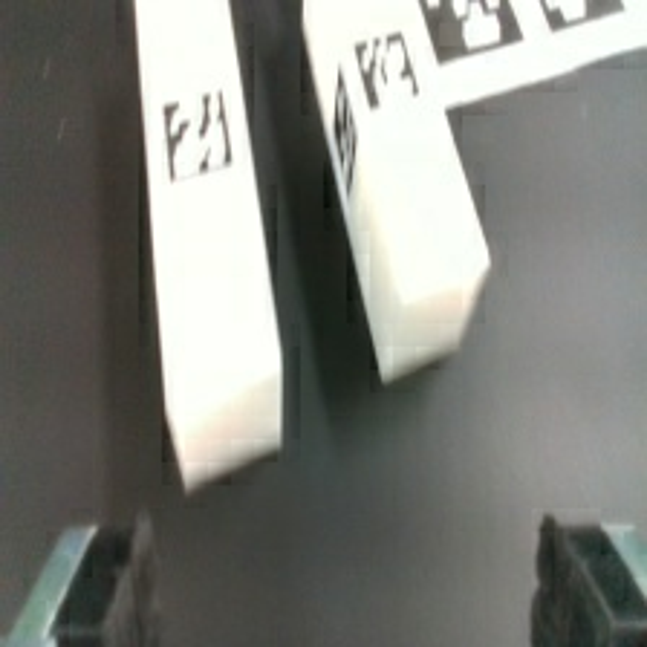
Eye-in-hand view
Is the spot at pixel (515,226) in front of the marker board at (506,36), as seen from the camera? yes
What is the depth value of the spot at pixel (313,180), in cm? 18.1 centimetres
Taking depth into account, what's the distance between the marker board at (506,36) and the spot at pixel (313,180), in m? 0.106 metres
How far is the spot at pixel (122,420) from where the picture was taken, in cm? 14.7 centimetres
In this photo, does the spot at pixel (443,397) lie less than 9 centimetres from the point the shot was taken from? no
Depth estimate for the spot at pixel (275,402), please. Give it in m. 0.133 metres
